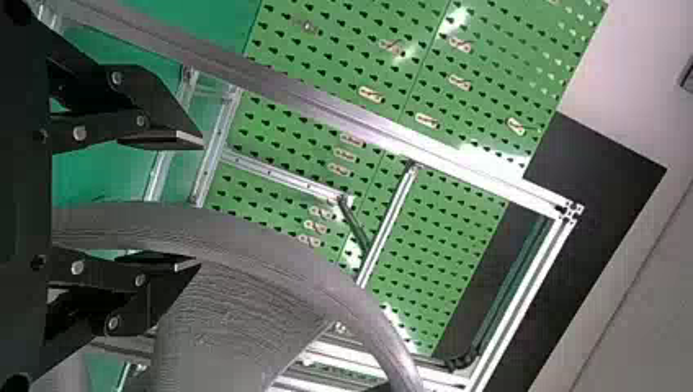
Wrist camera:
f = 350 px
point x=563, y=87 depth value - 117.1 cm.
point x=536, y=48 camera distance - 112.5 cm.
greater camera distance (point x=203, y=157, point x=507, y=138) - Point x=507, y=138.
